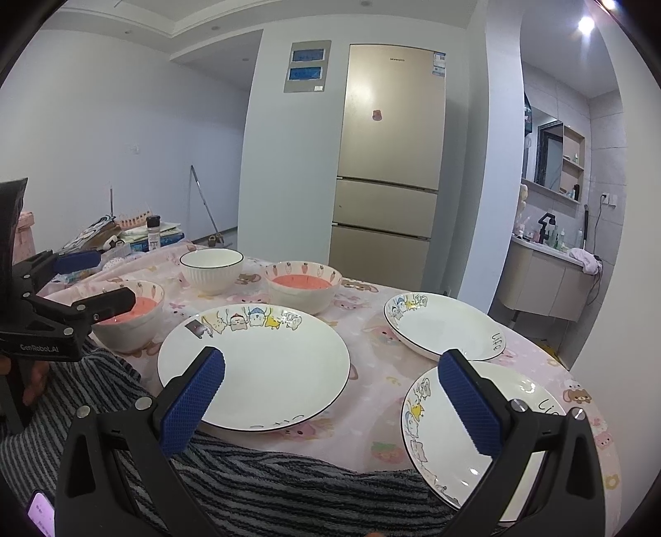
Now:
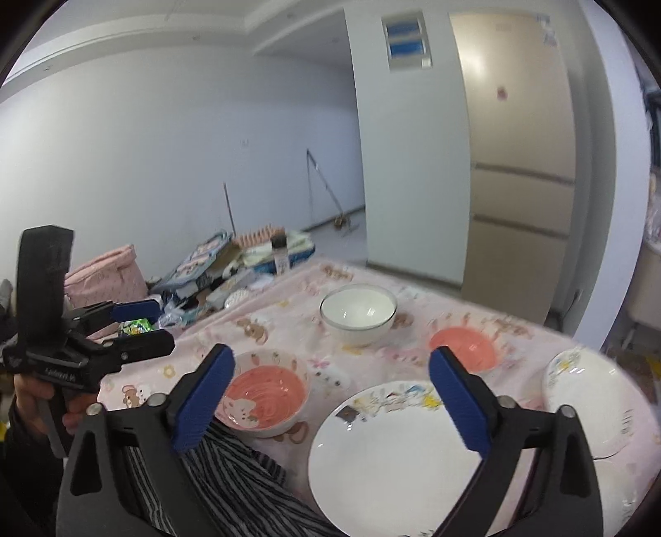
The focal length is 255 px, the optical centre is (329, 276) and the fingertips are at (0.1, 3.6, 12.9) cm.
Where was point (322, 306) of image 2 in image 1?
[182, 258]
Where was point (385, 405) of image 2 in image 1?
[230, 325]
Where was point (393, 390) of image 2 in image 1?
[237, 311]
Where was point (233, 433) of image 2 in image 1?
[99, 346]
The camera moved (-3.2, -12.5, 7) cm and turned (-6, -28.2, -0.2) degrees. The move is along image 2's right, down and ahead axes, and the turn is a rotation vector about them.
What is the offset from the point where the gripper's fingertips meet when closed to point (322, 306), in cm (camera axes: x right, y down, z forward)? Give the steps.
In image 1: (182, 258)
Lens distortion: noticeable, but triangulation still works here
Without the rotation = (182, 258) rotated by (6, 28.2, 0.2) degrees = (321, 234)
Shift in y = 234 - 306 = -72 px
Pixels from centre = 234 - 276 = -42 px
Depth = (focal length * move down - pixels from centre * move ahead) / shift = (255 * (-12.5) - (-42) * 7) / (-72) = (-3187.5 - (-294)) / (-72) = -2893.5 / (-72) = 40.2 cm
Right of the camera = (x - centre x) * depth / focal length = (322 - 329) * 40.2 / 255 = -1.1 cm
Down from the camera = (y - centre y) * depth / focal length = (306 - 276) * 40.2 / 255 = 4.7 cm
From the fingertips = (right, down, depth) - fingertips = (-1.1, 4.7, 40.2) - (0.1, 3.6, 12.9) = (-1.2, 1.1, 27.3) cm
Between the fingers? no
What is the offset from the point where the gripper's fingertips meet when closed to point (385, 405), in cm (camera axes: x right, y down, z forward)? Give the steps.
In image 1: (230, 325)
Lens distortion: too large to triangulate
Depth ~ 27.2 cm
Right of the camera ~ 6.8 cm
Down from the camera ~ 15.5 cm
From the fingertips = (right, down, depth) - fingertips = (6.8, 15.5, 27.2) - (0.1, 3.6, 12.9) = (6.7, 11.9, 14.3) cm
Between the fingers? no
